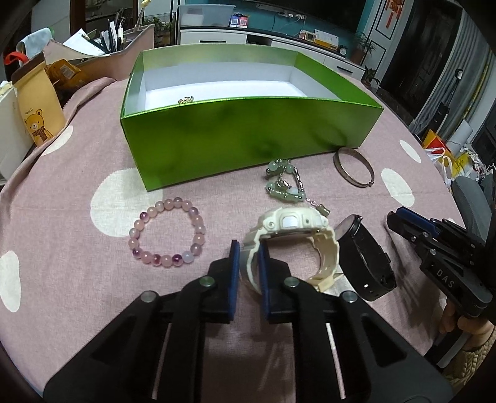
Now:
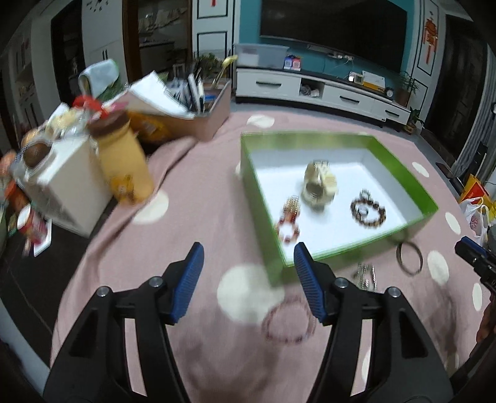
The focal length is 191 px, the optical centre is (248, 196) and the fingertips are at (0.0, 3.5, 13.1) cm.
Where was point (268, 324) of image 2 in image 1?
[138, 236]
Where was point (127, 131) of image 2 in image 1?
[41, 70]
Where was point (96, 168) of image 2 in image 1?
[19, 118]
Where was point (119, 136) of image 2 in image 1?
[33, 75]
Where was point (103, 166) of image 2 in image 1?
[20, 108]
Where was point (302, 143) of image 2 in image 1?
[212, 54]
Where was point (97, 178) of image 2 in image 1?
[19, 129]
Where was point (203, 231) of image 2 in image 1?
[95, 145]
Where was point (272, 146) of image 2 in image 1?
[176, 59]
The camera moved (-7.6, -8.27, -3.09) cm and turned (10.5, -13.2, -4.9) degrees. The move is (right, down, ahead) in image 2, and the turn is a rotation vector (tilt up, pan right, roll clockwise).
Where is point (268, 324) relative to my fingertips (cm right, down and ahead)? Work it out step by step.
In image 1: (138, 236)
Lens distortion: too large to triangulate
Depth ≈ 16.2 cm
Right of the camera ≈ 2.1 cm
Down from the camera ≈ 13.0 cm
From the fingertips = (right, down, depth) - fingertips = (2.1, 13.0, 16.2) - (0.0, 3.5, 13.1) = (2.1, 9.5, 3.1) cm
If I closed now, would that point be between the fingertips? no
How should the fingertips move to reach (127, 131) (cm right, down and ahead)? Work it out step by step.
In image 1: (41, 70)
Lens distortion: too large to triangulate
Depth ≈ 20.4 cm
Right of the camera ≈ -15.9 cm
Down from the camera ≈ -8.6 cm
From the fingertips = (right, down, depth) - fingertips = (-15.9, -8.6, 20.4) - (0.0, 3.5, 13.1) = (-15.9, -12.1, 7.3) cm
If I closed now, would that point be between the fingertips? no
